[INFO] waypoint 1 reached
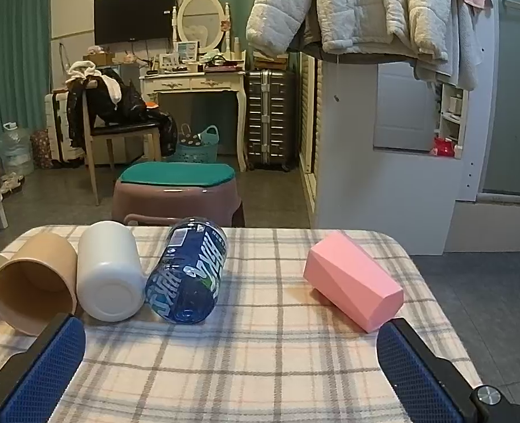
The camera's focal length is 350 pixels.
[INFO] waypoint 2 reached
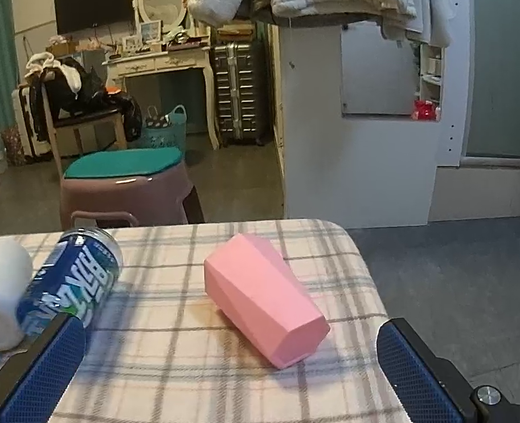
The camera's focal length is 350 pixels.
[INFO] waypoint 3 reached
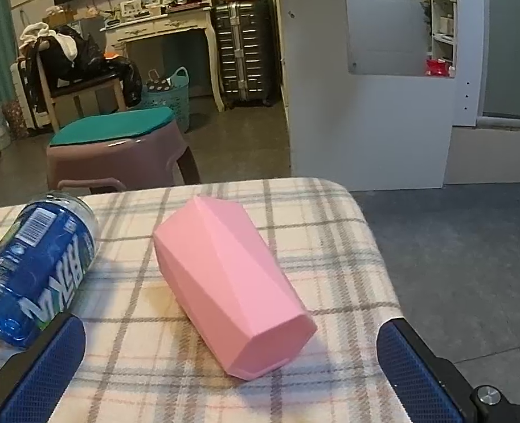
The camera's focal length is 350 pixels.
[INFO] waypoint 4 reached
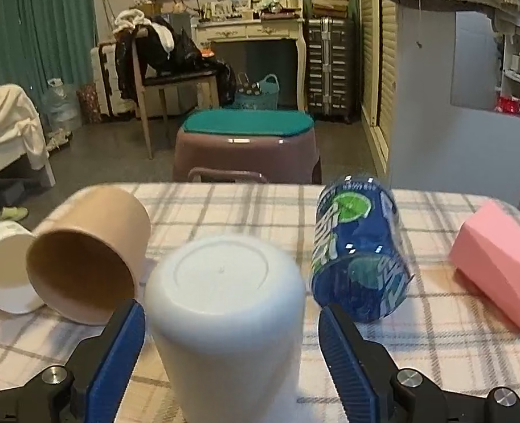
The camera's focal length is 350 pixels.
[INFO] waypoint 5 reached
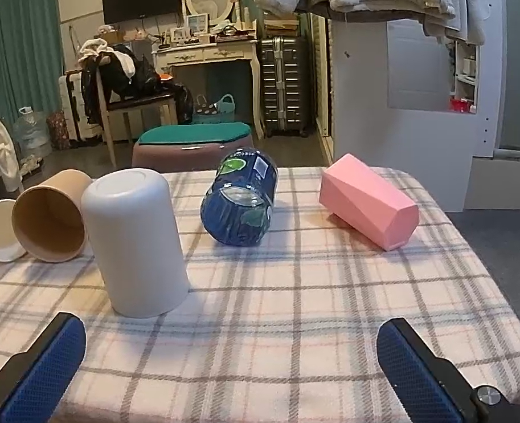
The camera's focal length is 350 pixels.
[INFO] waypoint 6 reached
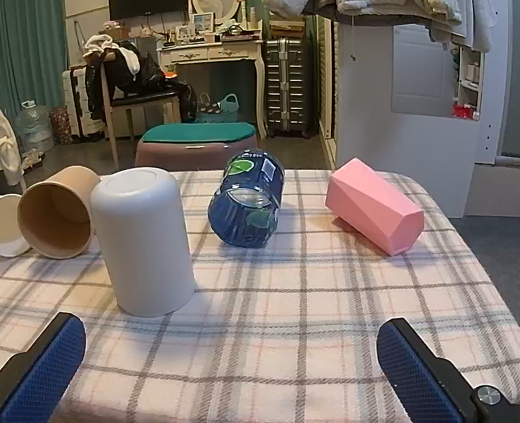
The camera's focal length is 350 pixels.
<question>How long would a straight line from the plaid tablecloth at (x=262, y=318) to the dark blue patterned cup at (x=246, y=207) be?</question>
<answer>Approximately 0.11 metres</answer>
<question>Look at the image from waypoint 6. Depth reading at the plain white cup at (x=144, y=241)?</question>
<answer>Approximately 0.23 metres</answer>
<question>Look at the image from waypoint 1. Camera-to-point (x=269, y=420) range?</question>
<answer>Approximately 0.22 metres</answer>
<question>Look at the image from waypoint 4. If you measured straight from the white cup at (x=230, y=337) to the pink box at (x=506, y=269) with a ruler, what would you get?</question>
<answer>Approximately 0.21 metres</answer>
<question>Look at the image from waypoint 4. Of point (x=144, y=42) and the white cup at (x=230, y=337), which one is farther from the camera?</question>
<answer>Point (x=144, y=42)</answer>
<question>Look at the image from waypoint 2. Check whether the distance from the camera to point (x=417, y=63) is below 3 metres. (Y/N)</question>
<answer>Y</answer>
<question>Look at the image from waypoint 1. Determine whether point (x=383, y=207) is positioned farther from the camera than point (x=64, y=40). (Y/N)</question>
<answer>N</answer>
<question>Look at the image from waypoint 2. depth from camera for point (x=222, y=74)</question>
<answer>Approximately 2.15 metres</answer>
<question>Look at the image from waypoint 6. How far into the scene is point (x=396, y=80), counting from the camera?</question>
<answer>Approximately 1.29 metres</answer>
